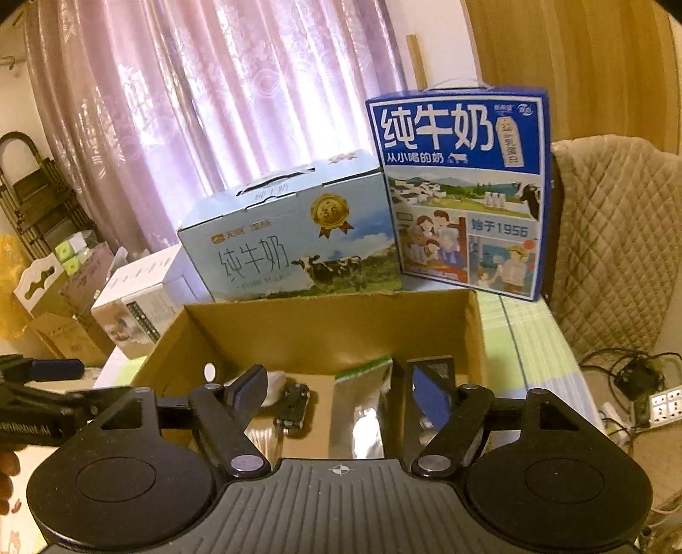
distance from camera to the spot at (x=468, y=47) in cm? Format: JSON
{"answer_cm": 33.1}

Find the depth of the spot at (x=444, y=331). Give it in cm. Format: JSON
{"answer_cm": 29.2}

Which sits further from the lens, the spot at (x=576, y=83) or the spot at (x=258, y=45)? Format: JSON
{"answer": "spot at (x=258, y=45)"}

